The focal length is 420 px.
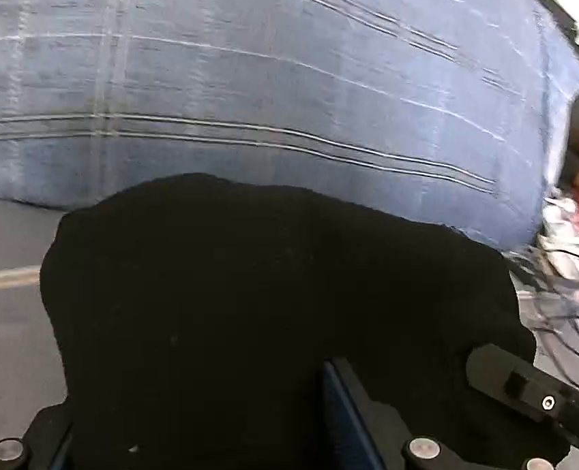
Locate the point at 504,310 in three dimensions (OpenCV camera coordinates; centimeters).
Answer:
(9.8, 3.2, 16.9)

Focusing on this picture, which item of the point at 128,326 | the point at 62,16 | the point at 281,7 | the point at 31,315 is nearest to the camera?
the point at 128,326

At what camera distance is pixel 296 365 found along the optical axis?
99mm

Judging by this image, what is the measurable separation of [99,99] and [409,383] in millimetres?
317

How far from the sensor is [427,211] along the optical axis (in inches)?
22.39

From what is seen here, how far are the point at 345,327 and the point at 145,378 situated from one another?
0.058 metres

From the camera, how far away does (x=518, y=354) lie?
158mm

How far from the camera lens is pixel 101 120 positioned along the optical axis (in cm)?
32.2

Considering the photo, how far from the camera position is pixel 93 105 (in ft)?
1.028

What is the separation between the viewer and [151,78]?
330 millimetres

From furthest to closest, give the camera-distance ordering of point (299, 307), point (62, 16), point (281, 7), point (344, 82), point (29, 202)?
point (344, 82)
point (281, 7)
point (29, 202)
point (62, 16)
point (299, 307)

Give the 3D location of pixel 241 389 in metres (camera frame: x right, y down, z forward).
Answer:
(-0.010, 0.034, 0.088)

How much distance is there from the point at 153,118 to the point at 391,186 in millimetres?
303

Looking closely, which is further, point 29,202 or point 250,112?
point 250,112

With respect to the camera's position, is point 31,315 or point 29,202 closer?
point 31,315

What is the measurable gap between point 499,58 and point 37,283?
25.80 inches

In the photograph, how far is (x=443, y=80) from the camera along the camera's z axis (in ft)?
1.636

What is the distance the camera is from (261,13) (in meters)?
0.357

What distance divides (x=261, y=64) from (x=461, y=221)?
1.330 ft

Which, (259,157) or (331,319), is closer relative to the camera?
(331,319)

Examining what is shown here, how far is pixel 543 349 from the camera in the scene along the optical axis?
19.49 inches

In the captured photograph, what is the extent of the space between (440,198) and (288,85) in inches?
11.37

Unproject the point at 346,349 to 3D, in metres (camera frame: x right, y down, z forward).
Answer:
(0.016, 0.031, 0.112)
